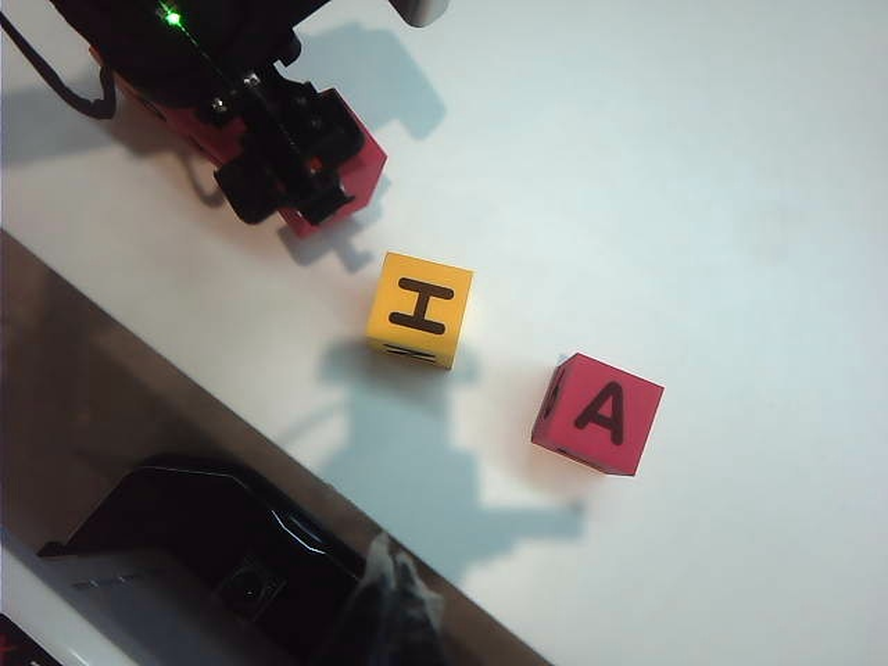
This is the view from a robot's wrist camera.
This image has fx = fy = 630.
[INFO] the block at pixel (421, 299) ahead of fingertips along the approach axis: 24.1cm
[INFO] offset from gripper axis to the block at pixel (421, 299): left by 1.3cm, down by 8.4cm
